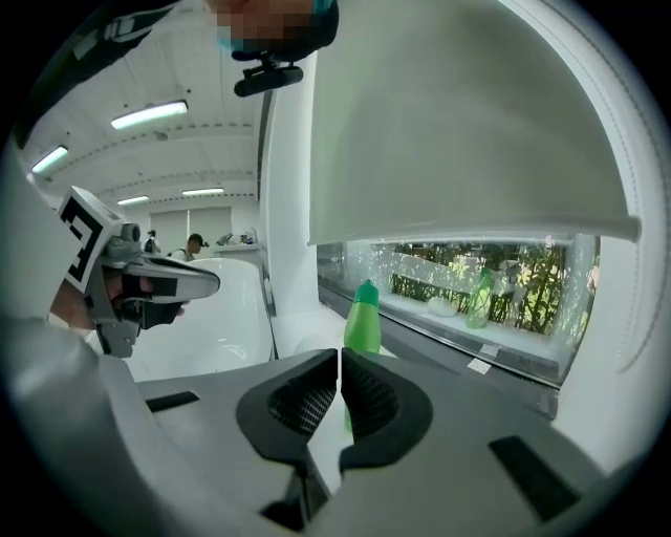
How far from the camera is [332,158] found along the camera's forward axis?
445 mm

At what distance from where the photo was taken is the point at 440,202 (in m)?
0.167

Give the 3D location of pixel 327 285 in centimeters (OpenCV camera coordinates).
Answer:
(-5.5, 12.4, 101.7)

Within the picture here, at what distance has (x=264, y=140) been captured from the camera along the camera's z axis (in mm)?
2343

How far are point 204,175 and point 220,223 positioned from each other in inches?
105.36

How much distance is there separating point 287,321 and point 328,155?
653 mm

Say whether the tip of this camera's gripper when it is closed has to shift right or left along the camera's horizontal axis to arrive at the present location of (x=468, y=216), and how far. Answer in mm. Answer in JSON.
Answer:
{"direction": "right", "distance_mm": 151}

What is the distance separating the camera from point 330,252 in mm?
1147

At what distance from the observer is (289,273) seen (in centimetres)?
68.8

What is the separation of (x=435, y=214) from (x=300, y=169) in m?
0.671

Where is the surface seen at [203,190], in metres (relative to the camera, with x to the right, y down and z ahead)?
(-4.021, -2.328, 3.697)

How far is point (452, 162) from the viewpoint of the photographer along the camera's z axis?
0.476 feet

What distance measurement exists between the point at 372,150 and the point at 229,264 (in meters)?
1.169

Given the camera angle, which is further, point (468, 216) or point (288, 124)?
point (288, 124)

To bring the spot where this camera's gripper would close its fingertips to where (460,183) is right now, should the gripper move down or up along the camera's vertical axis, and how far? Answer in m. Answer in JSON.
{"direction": "up", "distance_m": 0.149}

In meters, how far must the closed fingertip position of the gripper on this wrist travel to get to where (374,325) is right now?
0.081

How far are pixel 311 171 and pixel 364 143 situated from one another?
38.2 centimetres

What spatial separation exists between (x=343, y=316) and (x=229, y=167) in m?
4.915

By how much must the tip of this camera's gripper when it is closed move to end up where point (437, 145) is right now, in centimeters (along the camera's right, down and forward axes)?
(14.2, -21.5, 5.1)

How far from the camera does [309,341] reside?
1.222 ft

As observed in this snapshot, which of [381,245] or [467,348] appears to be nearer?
[467,348]

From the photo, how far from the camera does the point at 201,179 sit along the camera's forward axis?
11.080 ft

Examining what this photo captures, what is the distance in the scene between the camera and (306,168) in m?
0.656

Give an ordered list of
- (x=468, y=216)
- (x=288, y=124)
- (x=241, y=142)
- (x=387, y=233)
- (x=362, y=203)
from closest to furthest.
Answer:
(x=468, y=216) < (x=387, y=233) < (x=362, y=203) < (x=288, y=124) < (x=241, y=142)

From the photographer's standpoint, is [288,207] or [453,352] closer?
[453,352]

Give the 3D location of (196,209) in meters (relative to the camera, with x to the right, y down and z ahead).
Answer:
(-5.914, -2.443, 5.190)

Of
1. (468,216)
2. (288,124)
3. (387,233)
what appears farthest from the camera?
(288,124)
